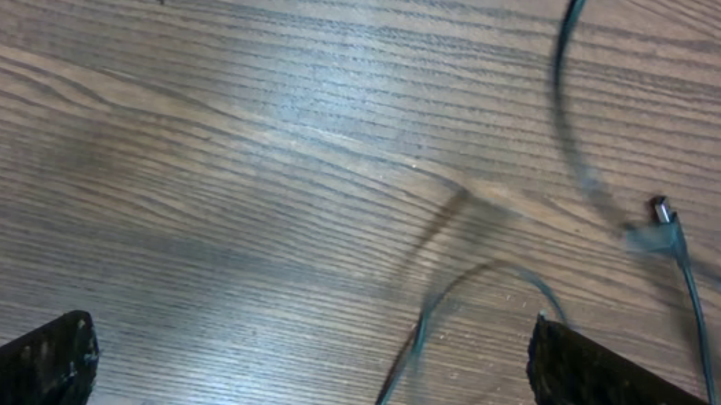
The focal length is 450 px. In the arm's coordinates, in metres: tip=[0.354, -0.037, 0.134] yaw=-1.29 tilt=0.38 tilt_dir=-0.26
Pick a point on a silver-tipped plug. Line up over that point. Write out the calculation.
Silver-tipped plug: at (662, 213)
Spot straight below the gripper: (263, 211)
Error right in the image ~ 0.248 m
Error up in the image ~ -0.008 m
Image right, in the arm's axes = (cos(yaw), sin(yaw)) = (cos(-1.29), sin(-1.29)) = (0.277, -0.961)
Image up, in the arm's axes = (-sin(yaw), cos(yaw)) = (0.961, 0.277)
Move = error right * image right + error up * image up = 0.248 * (0.277, -0.961) + (-0.008) * (0.961, 0.277) = (0.061, -0.241) m
Goal = tip + move = (0.354, -0.037) + (0.061, -0.241) = (0.415, -0.278) m
Length of the move = sqrt(0.061**2 + (-0.241)**2) = 0.249 m
Lined up before moving (within 0.02 m)? 0.249 >= 0.02, so no
